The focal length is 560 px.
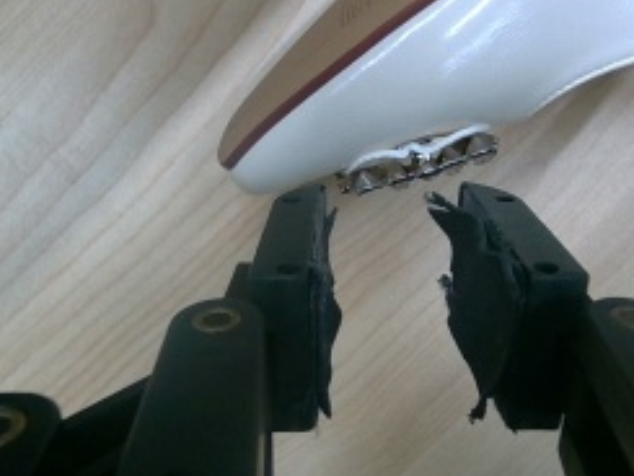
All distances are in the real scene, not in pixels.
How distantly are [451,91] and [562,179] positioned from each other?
0.078 metres

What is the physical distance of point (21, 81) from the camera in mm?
187

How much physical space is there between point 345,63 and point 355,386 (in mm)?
112

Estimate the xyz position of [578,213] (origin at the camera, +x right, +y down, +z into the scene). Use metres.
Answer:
(0.085, -0.008, 0.177)

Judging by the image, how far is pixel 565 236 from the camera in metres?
0.178

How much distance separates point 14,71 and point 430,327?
159mm

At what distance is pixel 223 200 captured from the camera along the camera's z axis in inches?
7.30

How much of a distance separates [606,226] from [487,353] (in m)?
0.109

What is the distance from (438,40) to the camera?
0.366ft

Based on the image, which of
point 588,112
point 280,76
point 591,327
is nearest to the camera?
point 591,327

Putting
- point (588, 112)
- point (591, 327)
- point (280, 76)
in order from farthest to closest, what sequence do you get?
point (588, 112) > point (280, 76) > point (591, 327)

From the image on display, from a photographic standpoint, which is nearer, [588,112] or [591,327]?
[591,327]

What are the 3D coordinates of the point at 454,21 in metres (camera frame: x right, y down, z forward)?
(0.027, -0.043, 0.110)

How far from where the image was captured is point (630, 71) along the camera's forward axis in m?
0.172

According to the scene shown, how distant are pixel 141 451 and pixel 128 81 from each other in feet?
0.501

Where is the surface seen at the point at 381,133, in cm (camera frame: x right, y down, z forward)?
(1.5, -2.4, 12.5)

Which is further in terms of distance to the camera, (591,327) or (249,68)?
(249,68)

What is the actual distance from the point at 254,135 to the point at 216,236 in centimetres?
7.2

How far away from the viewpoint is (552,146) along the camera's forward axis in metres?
0.176

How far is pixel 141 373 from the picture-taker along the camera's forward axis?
0.633ft

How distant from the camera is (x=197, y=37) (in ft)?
0.596

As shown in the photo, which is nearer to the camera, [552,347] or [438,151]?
[552,347]

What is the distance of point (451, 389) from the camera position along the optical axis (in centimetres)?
18.5
